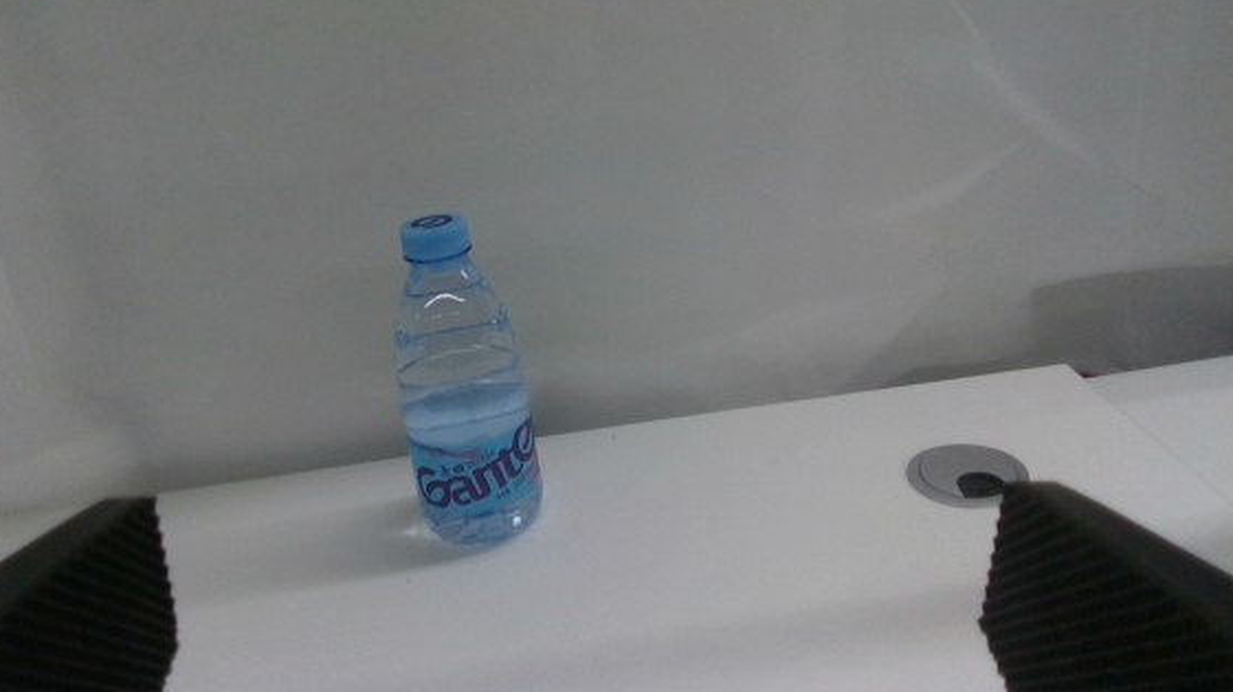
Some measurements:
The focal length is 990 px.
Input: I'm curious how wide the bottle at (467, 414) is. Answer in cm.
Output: 6.0 cm
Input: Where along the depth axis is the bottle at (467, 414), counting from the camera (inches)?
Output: 19.1 in
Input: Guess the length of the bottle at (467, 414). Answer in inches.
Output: 6.6 in
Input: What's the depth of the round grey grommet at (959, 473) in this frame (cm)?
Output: 50.7 cm
